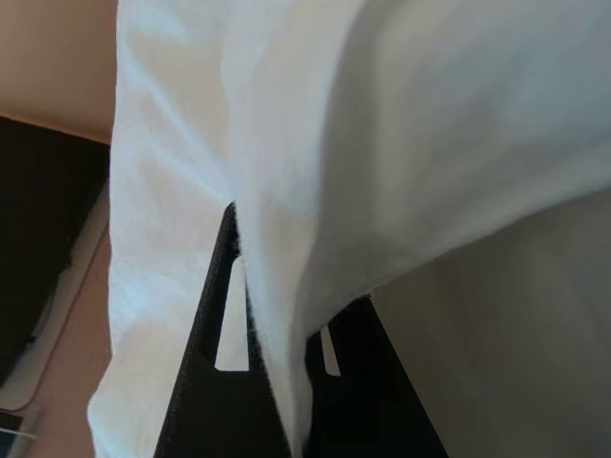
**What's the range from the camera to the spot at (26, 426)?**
It's about 156 cm away.

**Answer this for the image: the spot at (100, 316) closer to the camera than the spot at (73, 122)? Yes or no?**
yes

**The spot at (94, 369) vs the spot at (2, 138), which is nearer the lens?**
That would be the spot at (94, 369).

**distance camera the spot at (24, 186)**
The spot at (24, 186) sits about 200 cm away.

